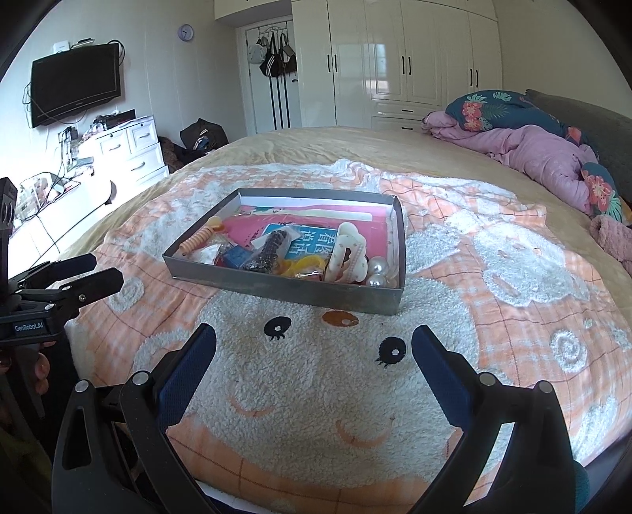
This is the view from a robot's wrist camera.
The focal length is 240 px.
### How far from the spot at pixel x=306, y=454 is the spot at pixel x=243, y=148? Answer in centimetres. Just the number.
118.6

### Please compute the straight-line distance between the spot at pixel x=209, y=281 and the spot at pixel x=269, y=269. Answer in centimetres. Just the number.
8.5

### From where the camera stands, is the spot at pixel x=269, y=269 or the spot at pixel x=306, y=454 closer?
spot at pixel x=306, y=454

### Which is nearer in depth, the spot at pixel x=233, y=256 or the spot at pixel x=243, y=148?
spot at pixel x=233, y=256

### What's the as-the-crow-flies distance from the spot at pixel x=416, y=250 to the spot at pixel x=233, y=256? Answer in centimetres. Just the number.
24.6

### Camera distance of the spot at pixel x=416, y=250? Answer in centimetres. Just the number.
31.6

### For this image, is the spot at pixel x=298, y=307 less than 40 cm away from the camera?
yes

### Let me know whether the spot at pixel x=209, y=281 is farther from the camera than 22 cm.
yes

